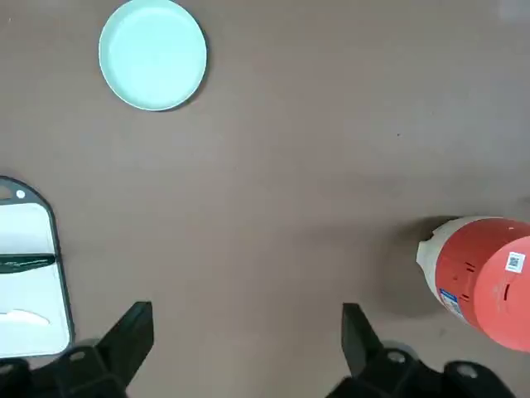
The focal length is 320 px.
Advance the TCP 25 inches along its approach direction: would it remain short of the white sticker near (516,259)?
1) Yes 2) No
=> 2)
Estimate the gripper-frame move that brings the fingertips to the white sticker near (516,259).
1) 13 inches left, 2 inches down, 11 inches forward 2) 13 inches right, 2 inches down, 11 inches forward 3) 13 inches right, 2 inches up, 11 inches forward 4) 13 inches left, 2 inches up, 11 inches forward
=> 2)
